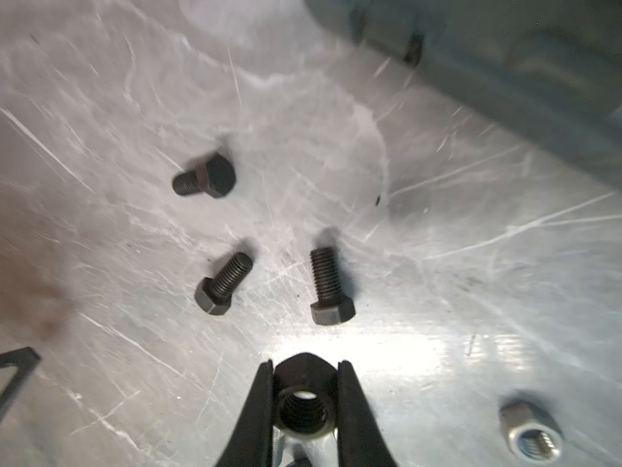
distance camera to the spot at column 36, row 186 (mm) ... 239
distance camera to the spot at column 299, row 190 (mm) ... 164
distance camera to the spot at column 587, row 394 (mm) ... 138
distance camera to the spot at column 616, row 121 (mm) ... 113
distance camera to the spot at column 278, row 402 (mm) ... 84
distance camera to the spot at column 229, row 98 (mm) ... 169
